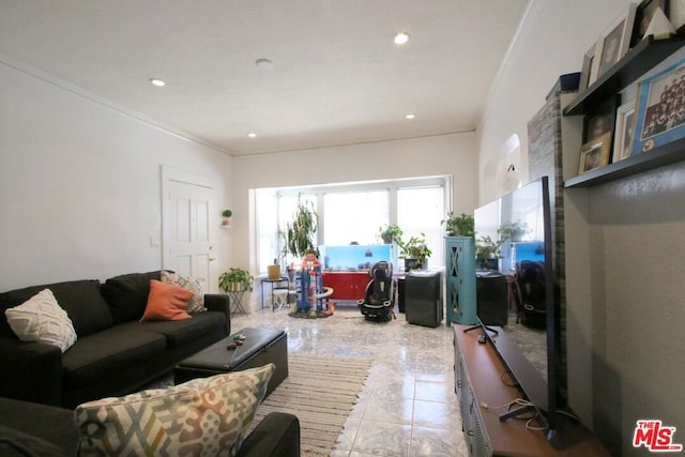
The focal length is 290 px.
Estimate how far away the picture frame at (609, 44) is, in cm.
112.3
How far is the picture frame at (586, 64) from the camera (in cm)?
131.2
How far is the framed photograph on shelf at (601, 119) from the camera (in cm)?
121.1
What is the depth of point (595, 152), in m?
1.216
